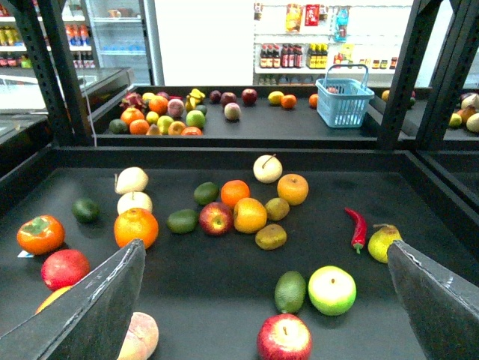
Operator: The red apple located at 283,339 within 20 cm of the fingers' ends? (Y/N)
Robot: N.
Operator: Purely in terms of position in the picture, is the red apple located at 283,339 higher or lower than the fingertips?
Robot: Lower.
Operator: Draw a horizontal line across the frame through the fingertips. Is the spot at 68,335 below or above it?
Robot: Below.
